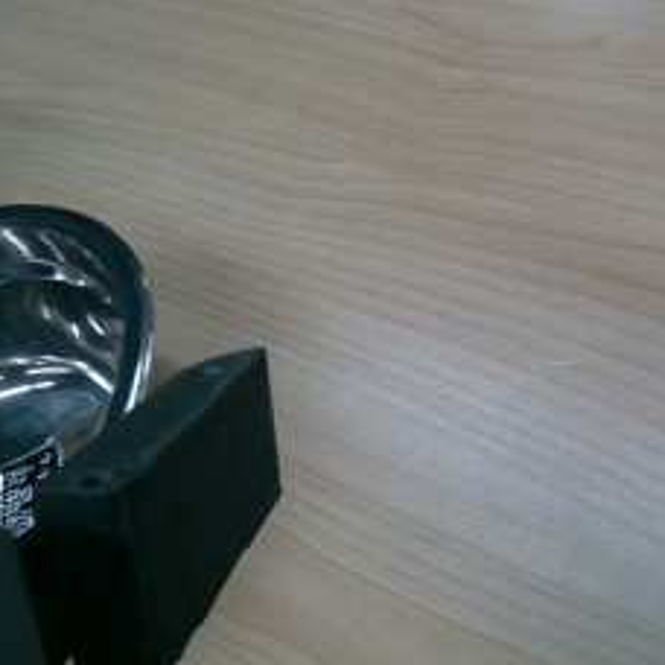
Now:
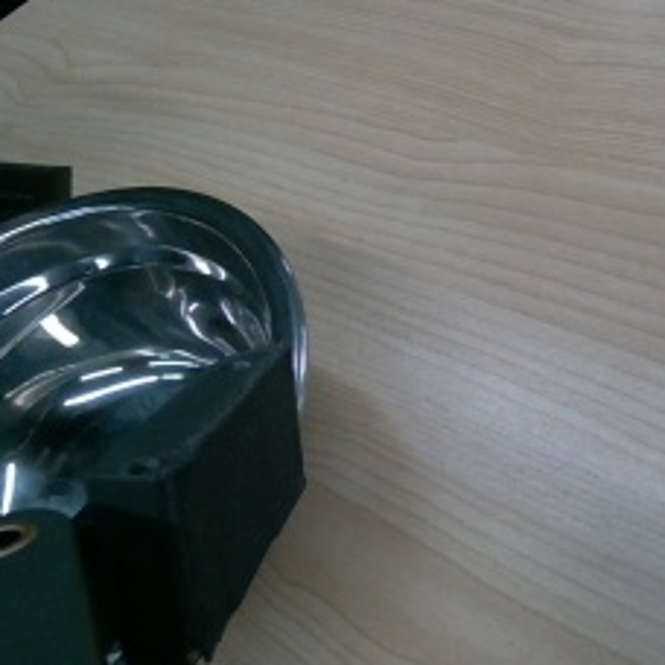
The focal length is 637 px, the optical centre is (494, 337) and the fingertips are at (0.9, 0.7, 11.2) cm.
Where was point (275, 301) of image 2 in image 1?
[129, 312]
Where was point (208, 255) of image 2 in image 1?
[80, 269]
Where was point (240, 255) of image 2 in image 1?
[104, 268]
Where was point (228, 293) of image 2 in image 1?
[97, 304]
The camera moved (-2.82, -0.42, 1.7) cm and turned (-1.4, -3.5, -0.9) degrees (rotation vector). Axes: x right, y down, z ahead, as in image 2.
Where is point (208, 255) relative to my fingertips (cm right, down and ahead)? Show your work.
In image 1: (80, 269)
Lens distortion: small
With the camera's turn undone = (80, 269) rotated by (1.4, 3.5, 0.9) degrees = (133, 250)
Parallax in x = 133 − 208 = -75 px
Pixels from centre = 133 − 494 = -361 px
Depth = (focal length × move right − pixels from centre × move ahead) ÷ parallax = (637 × (-2.82) − (-361) × 1.7) ÷ (-75) = (-1796.34 − (-613.7)) ÷ (-75) = -1182.64 ÷ (-75) = 15.8 cm
Right of the camera = (x − centre x) × depth ÷ focal length = (208 − 494) × 15.8 ÷ 637 = -7.1 cm
Down from the camera = (y − centre y) × depth ÷ focal length = (255 − 337) × 15.8 ÷ 637 = -2.0 cm
From the fingertips = (right, down, depth) − fingertips = (-7.1, -2.0, 15.8) − (0.9, 0.7, 11.2) = (-8.0, -2.7, 4.6) cm
If I closed now, would that point be between the fingertips? no
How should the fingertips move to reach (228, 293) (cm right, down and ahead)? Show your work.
In image 1: (97, 304)
Lens distortion: small
With the camera's turn undone = (97, 304) rotated by (1.4, 3.5, 0.9) degrees = (149, 284)
Parallax in x = 149 − 228 = -79 px
Pixels from centre = 149 − 494 = -345 px
Depth = (focal length × move right − pixels from centre × move ahead) ÷ parallax = (637 × (-2.82) − (-345) × 1.7) ÷ (-79) = (-1796.34 − (-586.5)) ÷ (-79) = -1209.84 ÷ (-79) = 15.3 cm
Right of the camera = (x − centre x) × depth ÷ focal length = (228 − 494) × 15.3 ÷ 637 = -6.4 cm
Down from the camera = (y − centre y) × depth ÷ focal length = (293 − 337) × 15.3 ÷ 637 = -1.1 cm
From the fingertips = (right, down, depth) − fingertips = (-6.4, -1.1, 15.3) − (0.9, 0.7, 11.2) = (-7.3, -1.8, 4.1) cm
If I closed now, would that point be between the fingertips? no
